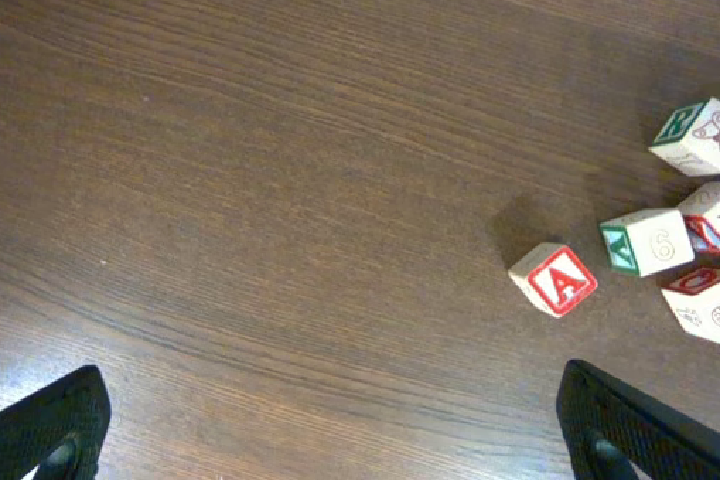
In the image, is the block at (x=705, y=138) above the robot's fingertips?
yes
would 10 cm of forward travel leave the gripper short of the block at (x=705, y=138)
yes
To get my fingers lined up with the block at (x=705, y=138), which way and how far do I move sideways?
0.200 m right
